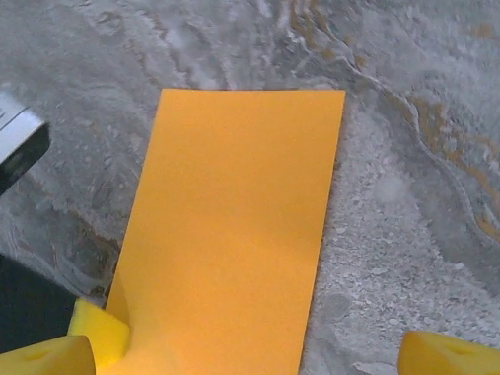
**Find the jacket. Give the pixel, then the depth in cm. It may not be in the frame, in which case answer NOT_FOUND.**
NOT_FOUND

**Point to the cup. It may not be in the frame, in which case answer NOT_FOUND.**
NOT_FOUND

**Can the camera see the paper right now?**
Yes.

